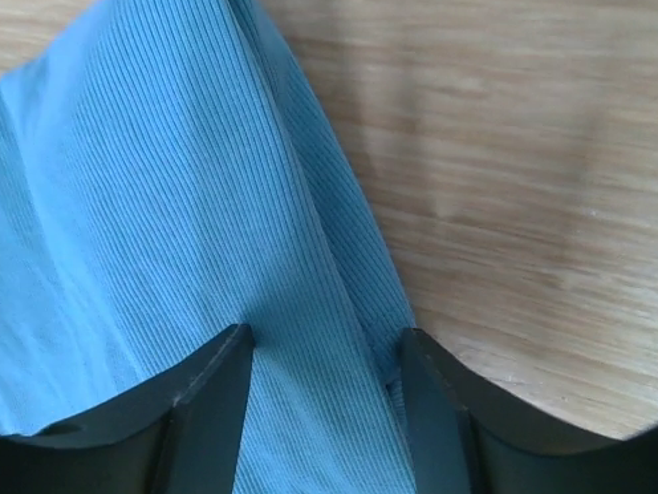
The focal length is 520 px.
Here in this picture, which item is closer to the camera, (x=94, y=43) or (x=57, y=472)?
(x=57, y=472)

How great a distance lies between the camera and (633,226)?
0.13m

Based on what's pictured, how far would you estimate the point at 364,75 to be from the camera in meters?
0.15

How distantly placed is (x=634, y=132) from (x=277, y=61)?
0.306 ft

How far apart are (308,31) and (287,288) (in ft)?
0.26

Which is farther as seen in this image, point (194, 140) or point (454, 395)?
point (194, 140)

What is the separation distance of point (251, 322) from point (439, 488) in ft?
0.23

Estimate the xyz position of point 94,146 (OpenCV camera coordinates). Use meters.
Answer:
(-0.066, -0.028, 0.147)

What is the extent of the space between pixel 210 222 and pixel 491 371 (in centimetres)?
9.4

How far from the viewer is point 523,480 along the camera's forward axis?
5.3cm

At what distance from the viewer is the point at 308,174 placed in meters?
0.15

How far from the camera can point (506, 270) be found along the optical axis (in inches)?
5.78

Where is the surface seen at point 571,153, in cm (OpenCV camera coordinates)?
(6.2, -2.4, 13.3)

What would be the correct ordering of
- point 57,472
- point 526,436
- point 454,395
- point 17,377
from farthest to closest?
point 17,377 > point 454,395 > point 526,436 > point 57,472

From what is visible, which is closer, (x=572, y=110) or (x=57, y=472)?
(x=57, y=472)

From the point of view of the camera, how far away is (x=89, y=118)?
0.477 feet

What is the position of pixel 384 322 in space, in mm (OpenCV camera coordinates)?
(16, 21, 147)

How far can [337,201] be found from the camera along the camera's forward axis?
14.7 centimetres

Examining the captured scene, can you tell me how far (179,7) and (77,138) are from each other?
49 millimetres

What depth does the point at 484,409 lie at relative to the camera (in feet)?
0.27

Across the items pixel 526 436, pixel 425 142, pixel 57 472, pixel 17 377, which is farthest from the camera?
pixel 17 377

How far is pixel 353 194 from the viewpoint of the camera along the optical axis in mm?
147

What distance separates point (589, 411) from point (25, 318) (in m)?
0.20
